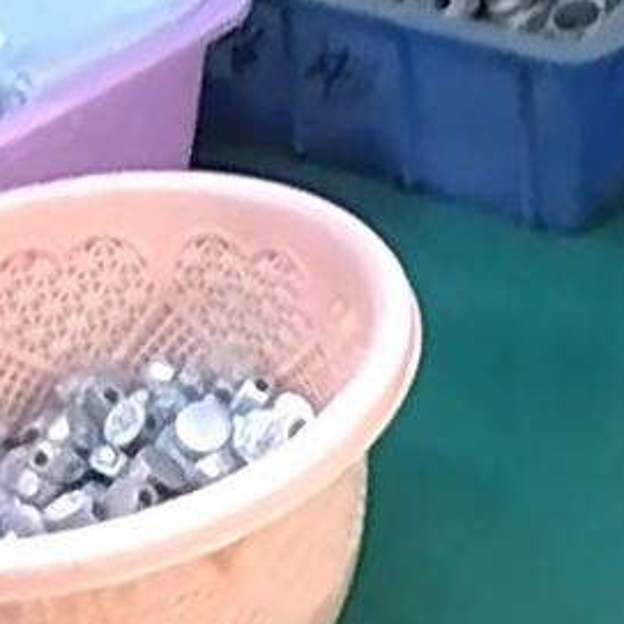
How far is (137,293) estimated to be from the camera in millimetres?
406

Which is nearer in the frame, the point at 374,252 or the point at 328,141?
the point at 374,252

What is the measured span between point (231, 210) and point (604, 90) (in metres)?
0.15

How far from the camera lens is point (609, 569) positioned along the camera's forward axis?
377mm

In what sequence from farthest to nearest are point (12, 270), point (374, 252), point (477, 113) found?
point (477, 113), point (12, 270), point (374, 252)

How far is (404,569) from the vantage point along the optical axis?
373mm

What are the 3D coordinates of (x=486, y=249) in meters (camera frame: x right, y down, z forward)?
(0.057, -0.020, 0.502)

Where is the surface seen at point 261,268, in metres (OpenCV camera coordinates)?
(-0.013, -0.011, 0.389)

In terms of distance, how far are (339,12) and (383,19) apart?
1.7cm

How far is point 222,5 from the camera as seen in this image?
48.6 cm

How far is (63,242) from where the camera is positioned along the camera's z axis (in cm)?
39.8

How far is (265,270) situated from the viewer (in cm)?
38.8

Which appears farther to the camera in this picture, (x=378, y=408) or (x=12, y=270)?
(x=12, y=270)

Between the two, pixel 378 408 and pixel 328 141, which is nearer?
pixel 378 408

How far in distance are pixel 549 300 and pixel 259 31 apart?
14.8 cm

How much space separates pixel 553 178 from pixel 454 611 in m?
0.17

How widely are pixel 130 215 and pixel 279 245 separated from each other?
4.2cm

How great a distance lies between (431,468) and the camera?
0.40 m

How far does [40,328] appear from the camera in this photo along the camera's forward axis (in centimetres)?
40.7

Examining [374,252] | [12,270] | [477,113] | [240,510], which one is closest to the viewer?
[240,510]

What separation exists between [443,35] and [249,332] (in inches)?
5.60

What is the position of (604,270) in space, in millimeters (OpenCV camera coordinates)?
(92, -13, 484)

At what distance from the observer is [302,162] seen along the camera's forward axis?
1.847 feet
